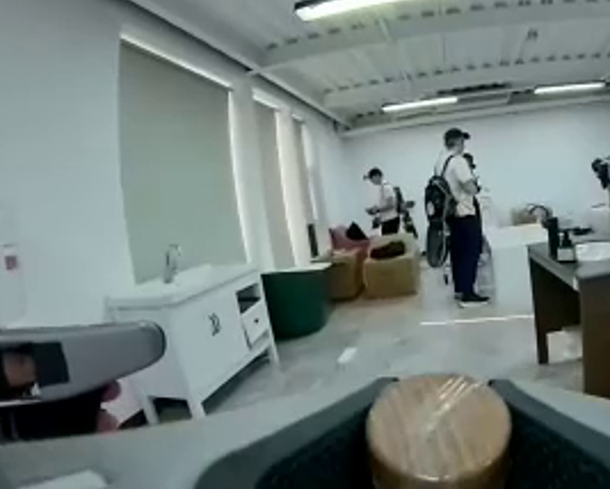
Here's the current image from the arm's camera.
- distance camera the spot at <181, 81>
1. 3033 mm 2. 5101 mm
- 1
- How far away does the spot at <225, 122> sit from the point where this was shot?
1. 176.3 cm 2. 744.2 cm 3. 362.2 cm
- 3
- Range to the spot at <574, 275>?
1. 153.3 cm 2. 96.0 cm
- 2
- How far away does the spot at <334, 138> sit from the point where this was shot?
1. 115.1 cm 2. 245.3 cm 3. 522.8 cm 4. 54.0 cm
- 3
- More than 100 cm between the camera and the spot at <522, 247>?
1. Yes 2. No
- 1
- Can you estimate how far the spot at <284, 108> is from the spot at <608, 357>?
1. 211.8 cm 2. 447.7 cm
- 2
